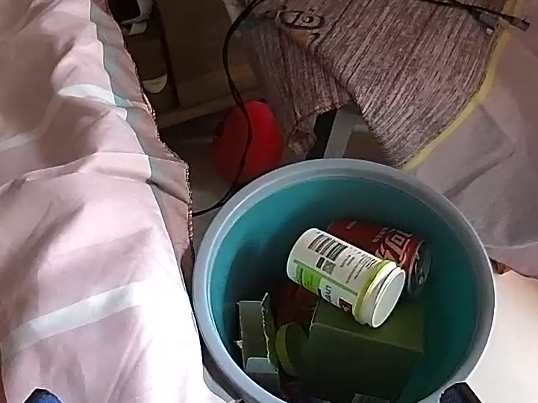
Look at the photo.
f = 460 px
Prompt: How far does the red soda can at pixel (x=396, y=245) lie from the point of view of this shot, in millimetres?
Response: 381 millimetres

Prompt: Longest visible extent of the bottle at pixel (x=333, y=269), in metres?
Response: 0.096 metres

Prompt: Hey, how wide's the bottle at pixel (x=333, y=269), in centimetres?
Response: 4.9 centimetres

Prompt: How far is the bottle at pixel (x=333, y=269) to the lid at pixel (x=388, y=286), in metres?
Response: 0.045 metres

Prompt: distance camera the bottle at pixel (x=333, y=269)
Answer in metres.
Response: 0.356 metres

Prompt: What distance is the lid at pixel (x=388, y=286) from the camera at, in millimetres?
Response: 338 millimetres

